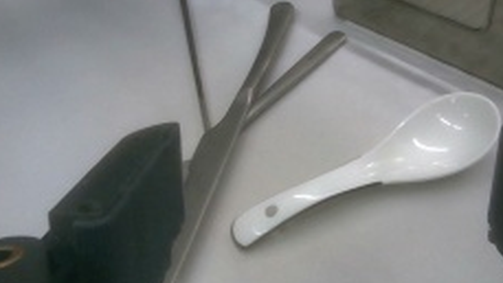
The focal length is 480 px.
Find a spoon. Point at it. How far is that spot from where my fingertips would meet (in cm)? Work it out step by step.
Where the fingertips would meet: pixel (331, 148), depth ≈ 11.2 cm
Spoon: pixel (444, 137), depth ≈ 23.9 cm
Forward = object depth − fingertip depth = 23.9 − 11.2 = 12.7 cm
Right of the fingertips ≈ 6.7 cm
Down from the fingertips ≈ 0.2 cm
Distance = √(forward² + right² + down²) = √(12.7² + 6.7² + 0.2²) = 14.4 cm
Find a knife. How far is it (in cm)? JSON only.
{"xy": [218, 141], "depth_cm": 24.8}
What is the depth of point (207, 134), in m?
0.253
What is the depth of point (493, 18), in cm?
24.2
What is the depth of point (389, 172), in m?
0.224
